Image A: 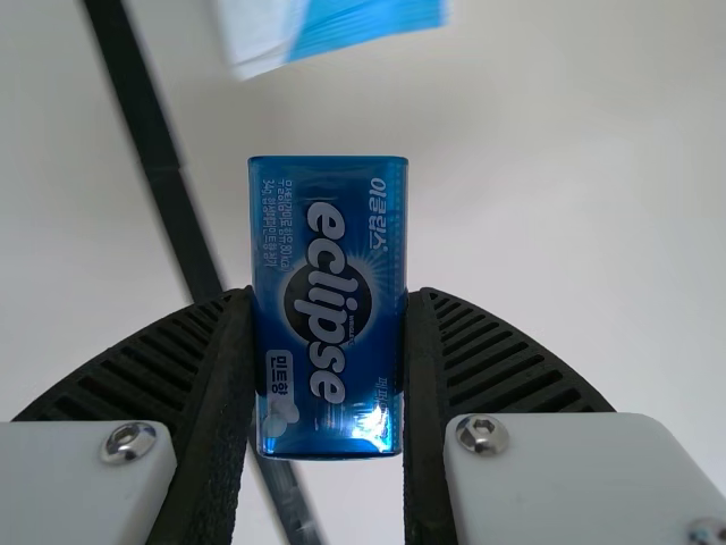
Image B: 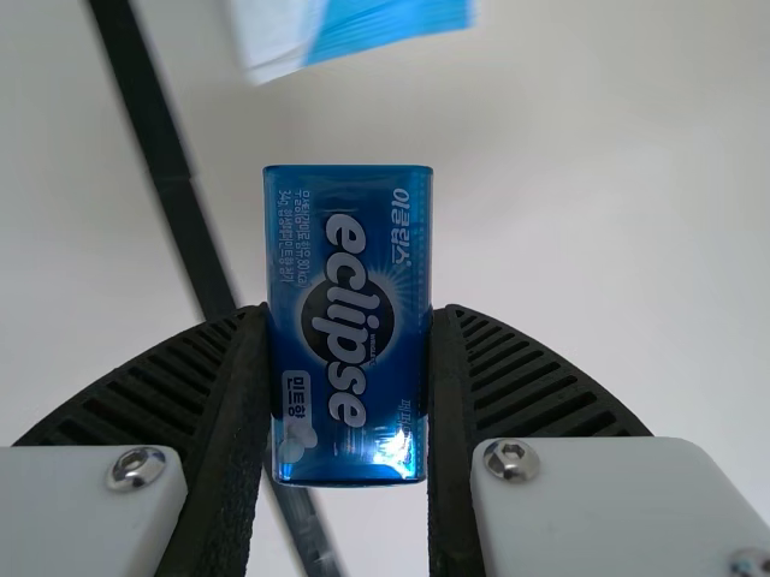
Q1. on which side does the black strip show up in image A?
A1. left

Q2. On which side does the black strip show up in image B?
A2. left

